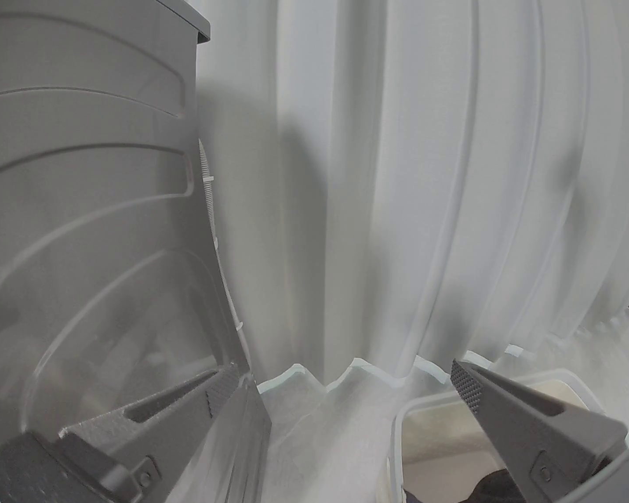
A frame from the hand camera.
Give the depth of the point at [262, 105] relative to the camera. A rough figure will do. 38 cm
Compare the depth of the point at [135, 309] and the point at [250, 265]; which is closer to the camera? The point at [135, 309]
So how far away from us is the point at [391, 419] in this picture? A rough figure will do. 53 cm
